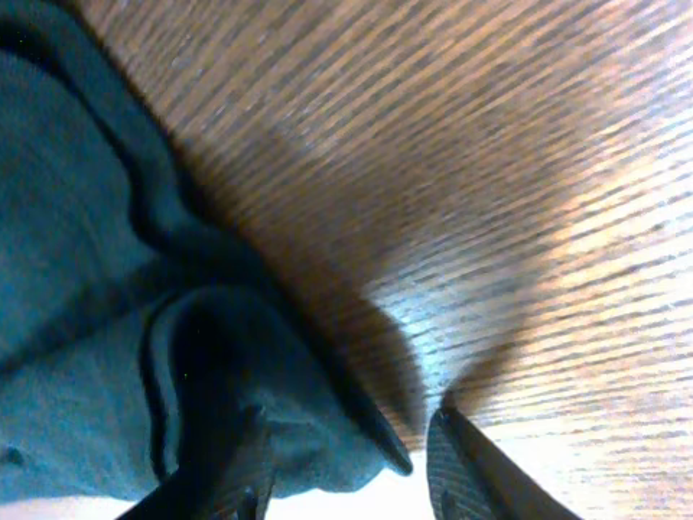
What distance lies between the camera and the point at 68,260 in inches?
4.23

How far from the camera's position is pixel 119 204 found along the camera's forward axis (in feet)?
0.301

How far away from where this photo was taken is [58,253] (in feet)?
0.353

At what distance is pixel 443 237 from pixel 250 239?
0.038 metres

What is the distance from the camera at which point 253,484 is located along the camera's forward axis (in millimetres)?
86

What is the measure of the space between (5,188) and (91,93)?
1.46 inches

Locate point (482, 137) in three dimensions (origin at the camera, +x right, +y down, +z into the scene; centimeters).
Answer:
(1.8, -1.6, 6.3)

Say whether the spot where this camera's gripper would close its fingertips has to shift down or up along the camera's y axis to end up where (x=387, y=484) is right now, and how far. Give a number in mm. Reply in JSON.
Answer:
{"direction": "down", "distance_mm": 21}

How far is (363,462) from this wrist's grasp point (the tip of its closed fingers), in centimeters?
1.3

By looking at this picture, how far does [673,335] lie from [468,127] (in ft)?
0.139

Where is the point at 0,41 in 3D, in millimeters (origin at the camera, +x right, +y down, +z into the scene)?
(-62, -39, 84)

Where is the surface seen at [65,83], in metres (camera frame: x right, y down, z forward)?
(-0.050, -0.032, 0.083)

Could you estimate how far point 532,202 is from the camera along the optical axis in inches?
2.55

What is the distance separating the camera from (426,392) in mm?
93

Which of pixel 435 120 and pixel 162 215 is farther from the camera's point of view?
pixel 162 215

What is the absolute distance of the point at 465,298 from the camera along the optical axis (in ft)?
0.255

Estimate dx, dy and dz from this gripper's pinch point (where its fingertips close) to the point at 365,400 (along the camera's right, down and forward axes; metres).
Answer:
(0.004, -0.005, 0.005)

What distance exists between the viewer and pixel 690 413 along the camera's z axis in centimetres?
7.3

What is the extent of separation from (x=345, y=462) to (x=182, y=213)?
6.4 centimetres

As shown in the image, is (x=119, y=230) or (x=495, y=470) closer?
(x=495, y=470)

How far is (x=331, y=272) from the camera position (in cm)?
8.6

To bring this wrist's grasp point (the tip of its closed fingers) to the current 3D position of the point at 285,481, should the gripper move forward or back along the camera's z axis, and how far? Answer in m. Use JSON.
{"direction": "forward", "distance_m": 0.019}

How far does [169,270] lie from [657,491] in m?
0.101

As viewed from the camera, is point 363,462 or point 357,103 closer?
point 357,103
